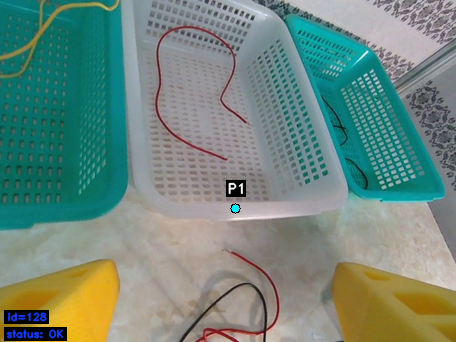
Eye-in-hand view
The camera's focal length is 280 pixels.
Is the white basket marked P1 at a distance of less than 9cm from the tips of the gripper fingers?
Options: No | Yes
No

